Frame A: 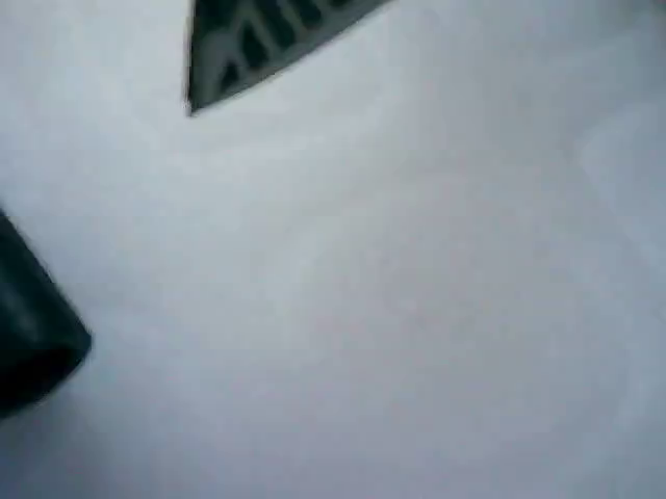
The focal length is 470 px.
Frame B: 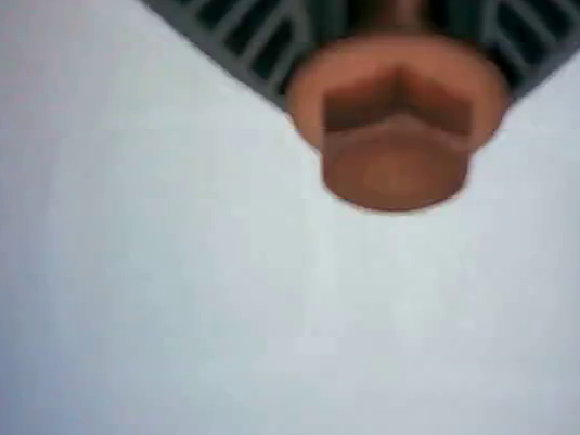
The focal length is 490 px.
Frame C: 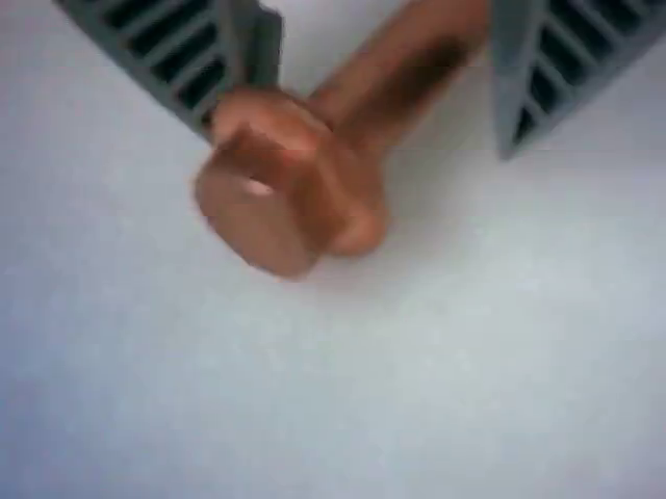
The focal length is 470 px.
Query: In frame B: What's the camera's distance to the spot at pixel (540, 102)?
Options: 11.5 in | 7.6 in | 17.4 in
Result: 7.6 in
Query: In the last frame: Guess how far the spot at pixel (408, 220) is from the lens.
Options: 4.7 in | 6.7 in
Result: 4.7 in
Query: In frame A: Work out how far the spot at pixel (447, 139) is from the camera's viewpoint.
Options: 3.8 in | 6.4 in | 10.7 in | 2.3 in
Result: 6.4 in
